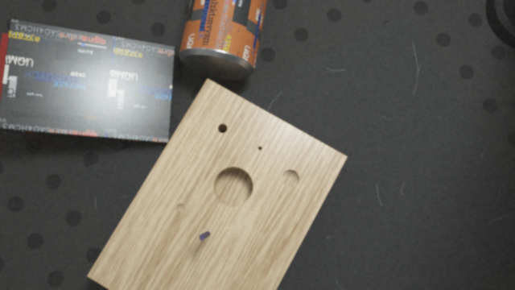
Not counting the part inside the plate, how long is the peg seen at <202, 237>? 4.5 centimetres.
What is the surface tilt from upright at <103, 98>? 69 degrees.
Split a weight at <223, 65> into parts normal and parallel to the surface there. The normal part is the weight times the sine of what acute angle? 0 degrees.
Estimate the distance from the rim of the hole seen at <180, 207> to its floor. 0.4 centimetres.
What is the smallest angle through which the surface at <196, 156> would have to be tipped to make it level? 0 degrees.
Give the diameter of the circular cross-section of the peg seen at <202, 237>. 0.5 centimetres.
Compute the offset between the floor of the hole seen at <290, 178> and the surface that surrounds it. 0.7 centimetres.
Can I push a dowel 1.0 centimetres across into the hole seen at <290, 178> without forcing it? Yes.
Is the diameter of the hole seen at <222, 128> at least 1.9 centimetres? No.
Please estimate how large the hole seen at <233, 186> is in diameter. 3.7 centimetres.
